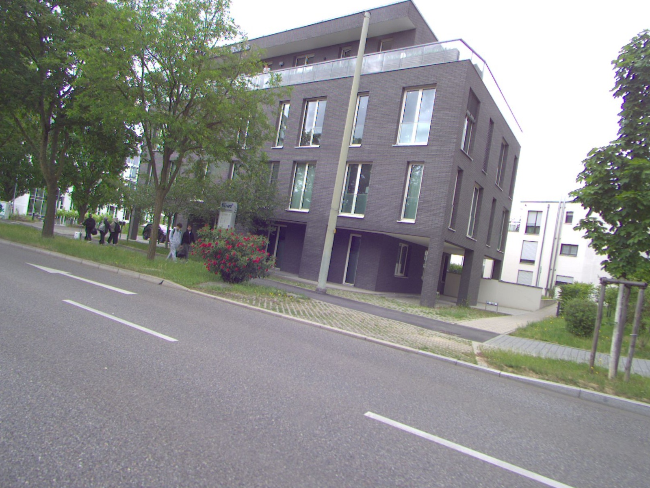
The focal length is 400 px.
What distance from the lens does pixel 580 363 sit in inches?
310

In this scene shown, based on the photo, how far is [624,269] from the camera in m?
6.88

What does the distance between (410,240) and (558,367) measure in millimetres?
14736

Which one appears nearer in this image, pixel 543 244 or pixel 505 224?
pixel 505 224

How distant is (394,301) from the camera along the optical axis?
16.8 m

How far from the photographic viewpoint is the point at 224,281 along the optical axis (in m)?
12.2

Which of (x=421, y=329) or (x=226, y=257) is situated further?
(x=226, y=257)

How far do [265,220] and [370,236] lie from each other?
18.7 ft

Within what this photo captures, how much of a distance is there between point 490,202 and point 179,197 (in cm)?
1800

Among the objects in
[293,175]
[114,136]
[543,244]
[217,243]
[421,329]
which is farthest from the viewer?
[543,244]

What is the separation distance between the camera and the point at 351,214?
66.7 feet

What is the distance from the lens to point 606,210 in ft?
23.5

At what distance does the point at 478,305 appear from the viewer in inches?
926

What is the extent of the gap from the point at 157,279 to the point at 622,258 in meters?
10.5

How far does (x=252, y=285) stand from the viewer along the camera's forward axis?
1380 cm

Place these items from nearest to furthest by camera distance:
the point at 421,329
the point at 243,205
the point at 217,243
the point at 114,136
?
the point at 421,329, the point at 217,243, the point at 114,136, the point at 243,205

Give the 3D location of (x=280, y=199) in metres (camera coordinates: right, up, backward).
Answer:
(-2.16, 2.06, -19.75)

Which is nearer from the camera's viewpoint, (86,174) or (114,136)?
(114,136)

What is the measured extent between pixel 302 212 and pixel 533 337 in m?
13.6

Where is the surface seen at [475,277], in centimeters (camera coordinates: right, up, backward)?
(834, -176, -2188)

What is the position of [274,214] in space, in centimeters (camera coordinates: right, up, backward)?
(-289, 163, -2300)

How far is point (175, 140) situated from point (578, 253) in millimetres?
35087

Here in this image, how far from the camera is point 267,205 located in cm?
2067
